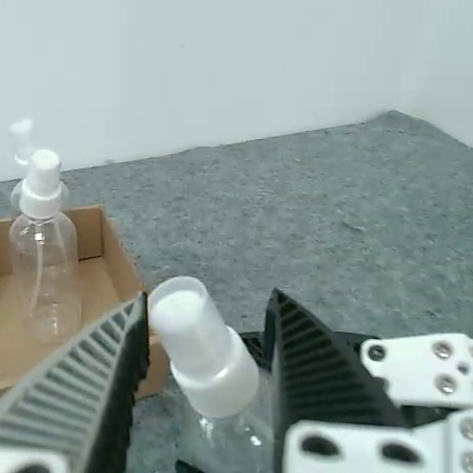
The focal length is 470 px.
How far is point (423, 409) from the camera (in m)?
0.14
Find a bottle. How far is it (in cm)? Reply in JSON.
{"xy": [44, 234], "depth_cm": 29.1}
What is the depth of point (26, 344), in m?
0.33
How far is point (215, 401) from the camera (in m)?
0.14
